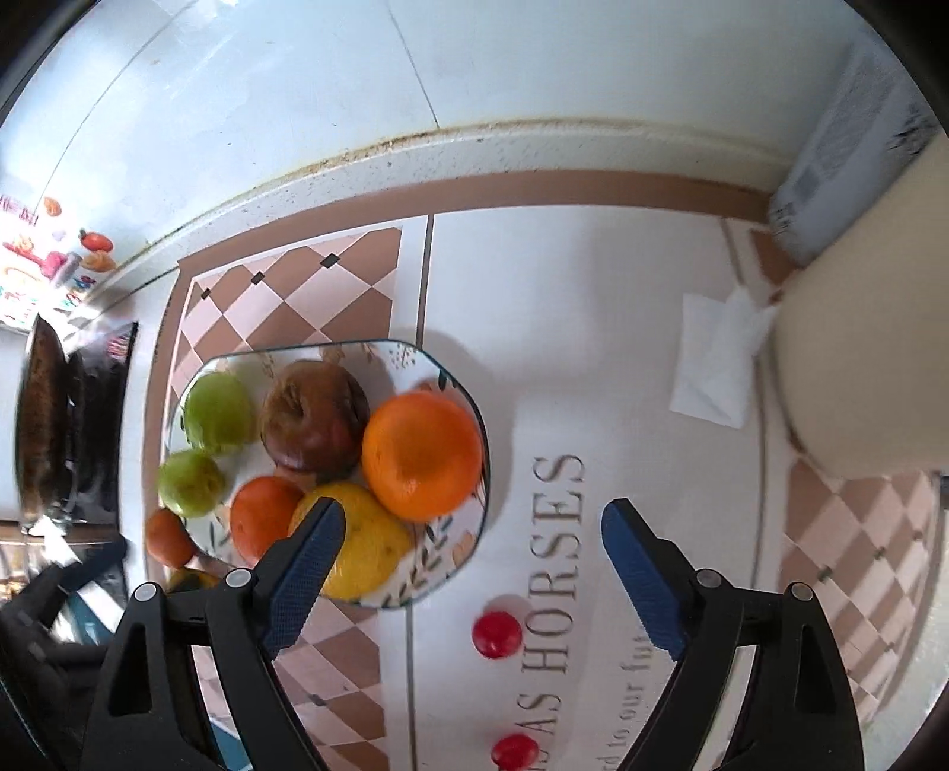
Q1. If the orange at (x=420, y=443) stays put and the white tissue is nudged sideways toward it, is the white tissue nudged left or right?
A1. left

Q2. Is the list [the white tissue, the orange at (x=420, y=443)] already sorted by image x from largest to smallest, with x growing rightward?
A2. yes

